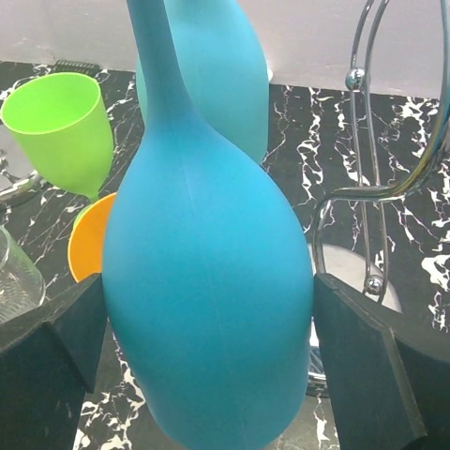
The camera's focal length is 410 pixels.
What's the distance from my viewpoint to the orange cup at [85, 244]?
0.258 m
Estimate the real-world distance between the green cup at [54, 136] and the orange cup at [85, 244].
0.109 m
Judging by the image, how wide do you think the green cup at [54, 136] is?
0.076 m
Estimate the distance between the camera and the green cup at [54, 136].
0.315 m
